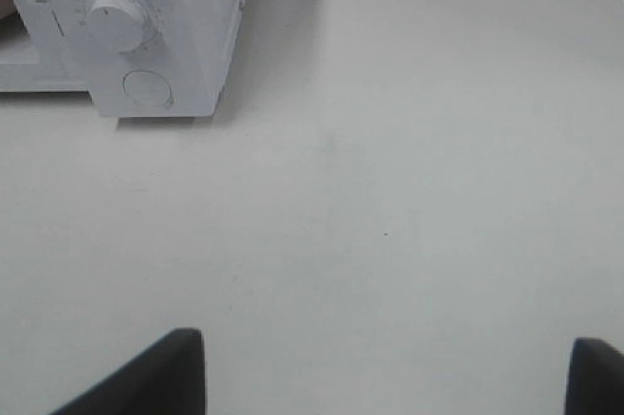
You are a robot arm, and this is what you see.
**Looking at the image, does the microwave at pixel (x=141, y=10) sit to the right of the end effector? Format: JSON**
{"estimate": false}

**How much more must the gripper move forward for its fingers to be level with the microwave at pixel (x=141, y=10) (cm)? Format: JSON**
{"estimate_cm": 35.1}

